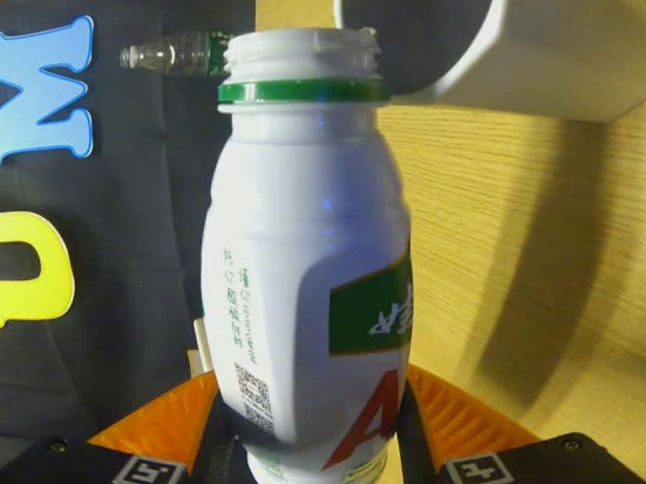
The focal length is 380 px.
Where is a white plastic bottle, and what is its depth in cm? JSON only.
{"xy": [307, 283], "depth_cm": 7.5}
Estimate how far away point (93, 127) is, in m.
0.680
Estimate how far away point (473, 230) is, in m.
0.204
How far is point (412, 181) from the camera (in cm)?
25.6
